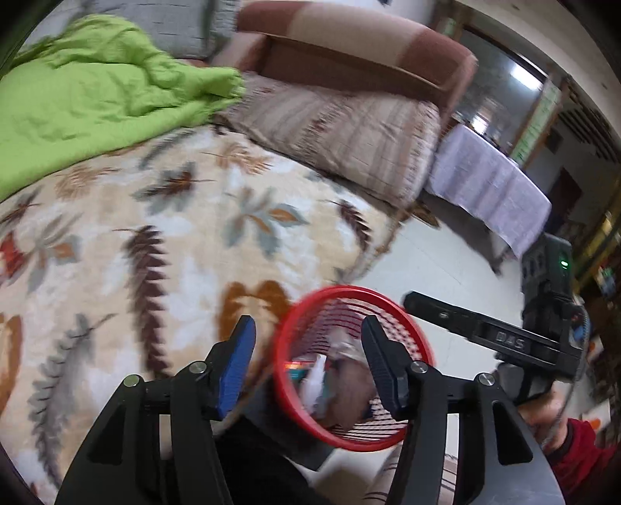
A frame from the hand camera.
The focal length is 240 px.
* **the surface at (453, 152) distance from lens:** 1.367 m
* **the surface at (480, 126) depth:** 2.175 m
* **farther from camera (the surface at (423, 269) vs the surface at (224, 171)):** the surface at (423, 269)
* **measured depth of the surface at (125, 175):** 0.334 m
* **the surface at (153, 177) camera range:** 0.358 m
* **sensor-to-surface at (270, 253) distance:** 0.322 m
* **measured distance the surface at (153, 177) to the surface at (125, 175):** 0.063 m
